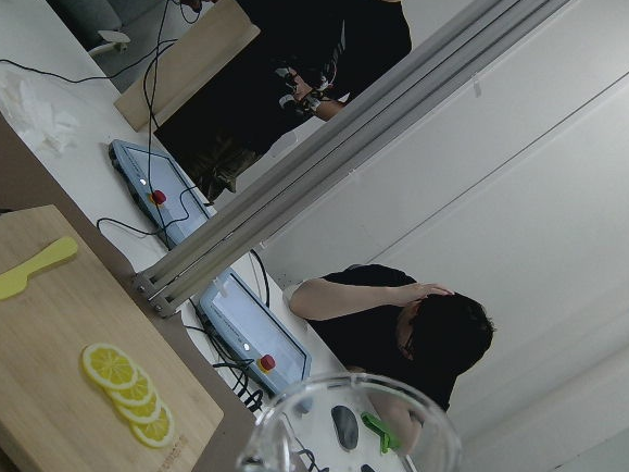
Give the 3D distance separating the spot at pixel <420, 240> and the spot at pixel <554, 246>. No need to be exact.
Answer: Approx. 2 feet
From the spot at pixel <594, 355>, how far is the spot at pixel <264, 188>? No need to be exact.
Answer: Approx. 7 feet
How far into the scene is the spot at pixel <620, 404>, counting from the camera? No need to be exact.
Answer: Approx. 7 feet
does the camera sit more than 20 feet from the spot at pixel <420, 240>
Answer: No
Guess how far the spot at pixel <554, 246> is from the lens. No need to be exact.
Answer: Approx. 8 feet
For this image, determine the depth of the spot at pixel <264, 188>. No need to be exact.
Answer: Approx. 2 feet
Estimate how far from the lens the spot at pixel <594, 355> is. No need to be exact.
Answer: Approx. 7 feet
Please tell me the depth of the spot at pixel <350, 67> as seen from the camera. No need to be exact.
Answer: Approx. 5 feet
